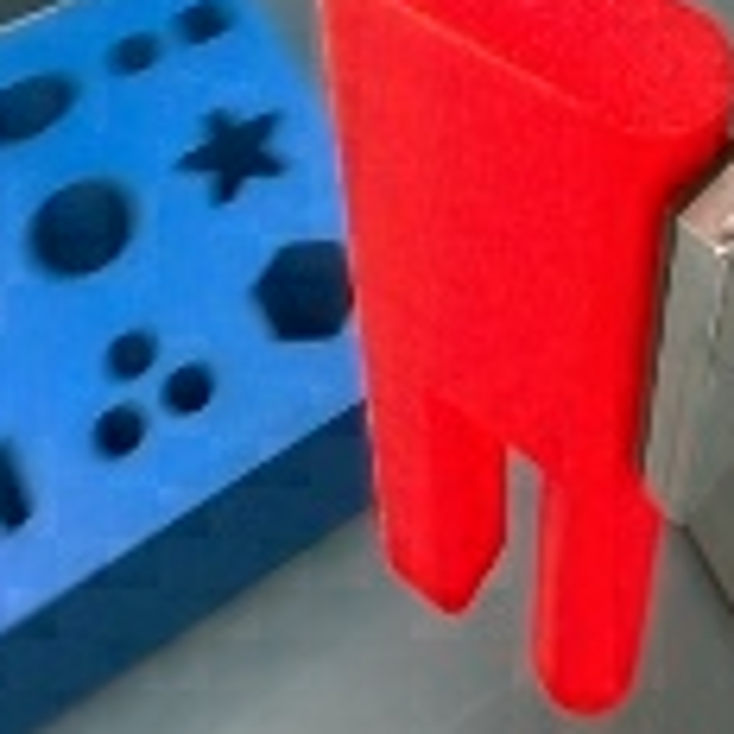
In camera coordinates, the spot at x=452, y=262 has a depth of 13.3 centimeters.
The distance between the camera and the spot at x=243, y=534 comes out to 36.7 centimeters.
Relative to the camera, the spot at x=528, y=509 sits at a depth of 39.1 centimeters.
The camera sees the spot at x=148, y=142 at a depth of 43.8 centimeters.
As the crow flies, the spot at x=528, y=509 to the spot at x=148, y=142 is 19.8 centimeters.
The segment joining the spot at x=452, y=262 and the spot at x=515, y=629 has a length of 25.2 centimeters.
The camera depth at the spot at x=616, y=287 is 11.5 centimeters.
